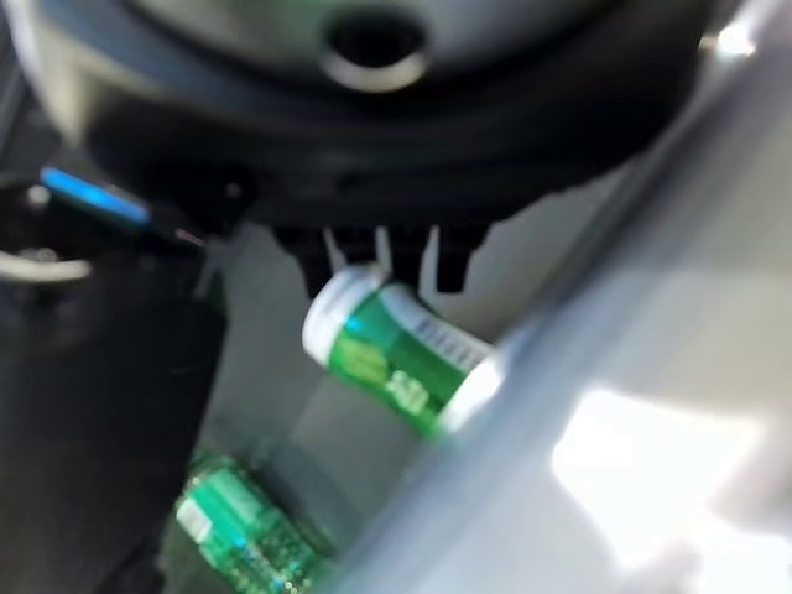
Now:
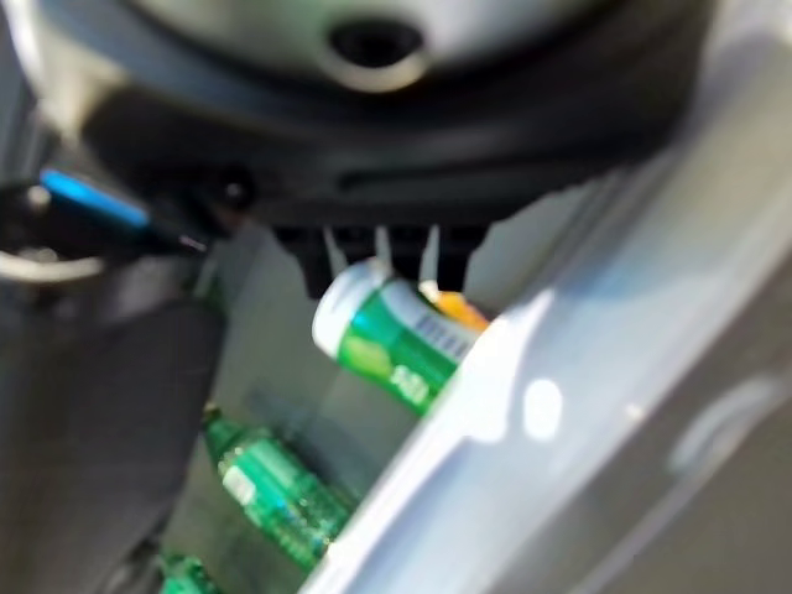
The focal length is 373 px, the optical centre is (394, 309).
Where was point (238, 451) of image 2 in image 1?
[196, 481]
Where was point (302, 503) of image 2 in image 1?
[264, 541]
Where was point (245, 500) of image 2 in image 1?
[200, 537]
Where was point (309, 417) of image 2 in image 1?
[278, 444]
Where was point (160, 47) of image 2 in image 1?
on the gripper
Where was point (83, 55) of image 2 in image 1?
on the gripper
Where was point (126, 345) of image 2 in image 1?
on the gripper
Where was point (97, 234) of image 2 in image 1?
on the gripper
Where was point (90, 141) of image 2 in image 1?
on the gripper
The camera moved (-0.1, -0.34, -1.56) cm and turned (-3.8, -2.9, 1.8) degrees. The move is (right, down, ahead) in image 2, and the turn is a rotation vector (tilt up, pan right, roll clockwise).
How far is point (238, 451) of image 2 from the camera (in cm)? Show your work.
In image 1: (196, 481)
Lens distortion: small
Without the rotation = (196, 481) rotated by (3.8, 2.9, -1.8) degrees = (229, 454)
Parallax in x = 229 − 238 = -9 px, too small to triangulate
Estimated depth ≈ 34.5 cm
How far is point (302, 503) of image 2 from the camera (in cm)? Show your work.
In image 1: (264, 541)
Lens distortion: small
Without the rotation = (264, 541) rotated by (3.8, 2.9, -1.8) degrees = (296, 508)
Parallax in x = 296 − 302 = -6 px, too small to triangulate
Estimated depth ≈ 32.8 cm
